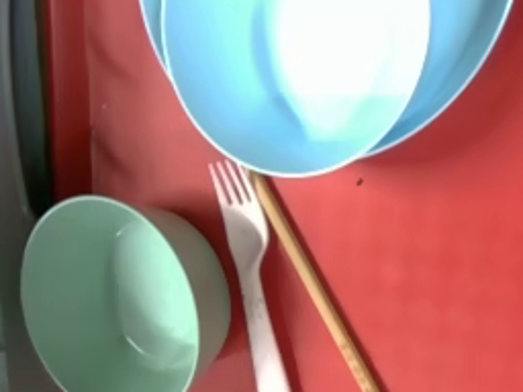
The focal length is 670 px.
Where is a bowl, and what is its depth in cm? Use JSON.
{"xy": [123, 274], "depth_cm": 38.4}
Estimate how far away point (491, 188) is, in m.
0.291
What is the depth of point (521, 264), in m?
0.292
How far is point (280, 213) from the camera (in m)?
0.332
